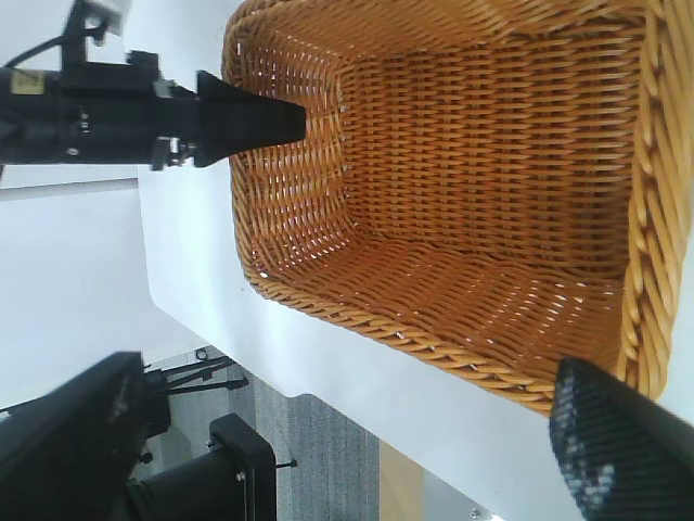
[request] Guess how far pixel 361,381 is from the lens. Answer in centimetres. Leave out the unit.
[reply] 43.5
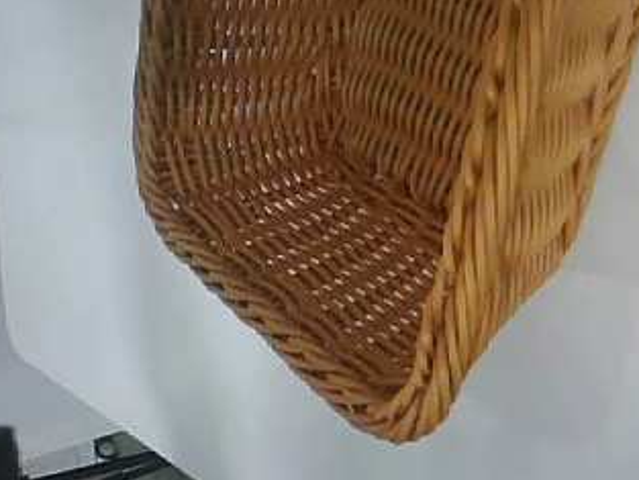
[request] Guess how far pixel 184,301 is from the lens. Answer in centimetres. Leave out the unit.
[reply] 55.6
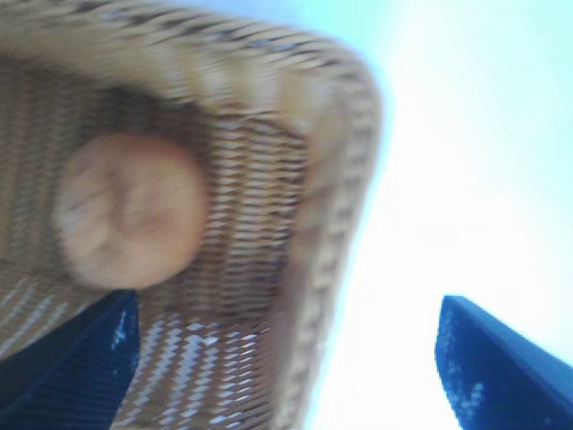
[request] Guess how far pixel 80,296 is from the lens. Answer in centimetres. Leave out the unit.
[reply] 28.4
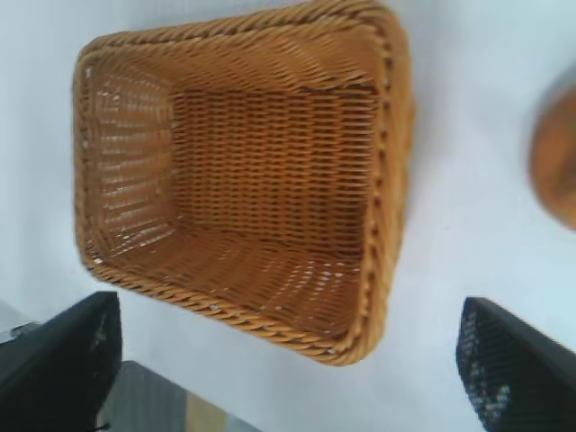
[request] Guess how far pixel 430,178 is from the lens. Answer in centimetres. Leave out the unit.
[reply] 30.0
